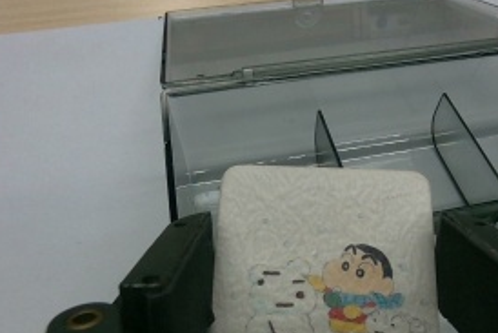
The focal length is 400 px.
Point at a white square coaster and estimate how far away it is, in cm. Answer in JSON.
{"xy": [326, 326], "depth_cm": 8.6}
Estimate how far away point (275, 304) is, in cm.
8.7
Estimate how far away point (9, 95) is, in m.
0.205
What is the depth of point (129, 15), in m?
0.286
